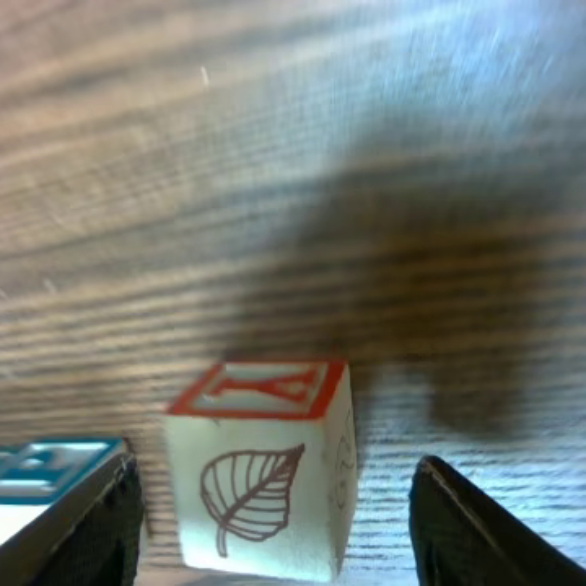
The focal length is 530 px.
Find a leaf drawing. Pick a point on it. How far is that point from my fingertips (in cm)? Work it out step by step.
Where the fingertips would meet: at (272, 484), depth: about 9.5 cm
Leaf drawing: at (248, 477), depth: about 8.7 cm
Forward = object depth - fingertip depth = 8.7 - 9.5 = -0.8 cm
Right of the fingertips: about -0.4 cm
Down from the fingertips: about -0.4 cm
Straight-line distance = sqrt(forward^2 + right^2 + down^2) = sqrt((-0.8)^2 + (-0.4)^2 + (-0.4)^2) = 1.0 cm
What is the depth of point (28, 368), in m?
0.136
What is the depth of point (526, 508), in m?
0.109
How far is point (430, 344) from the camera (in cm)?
10.7
